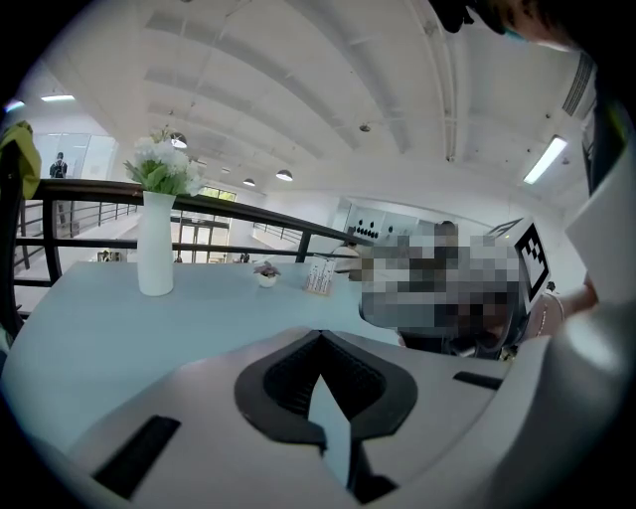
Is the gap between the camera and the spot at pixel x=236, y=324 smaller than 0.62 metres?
Yes.
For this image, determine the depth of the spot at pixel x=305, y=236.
1.06 metres.
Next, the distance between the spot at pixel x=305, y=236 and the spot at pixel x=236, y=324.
0.83 metres.
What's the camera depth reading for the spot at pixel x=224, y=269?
0.52 metres.
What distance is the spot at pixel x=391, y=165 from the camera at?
3.19 metres.
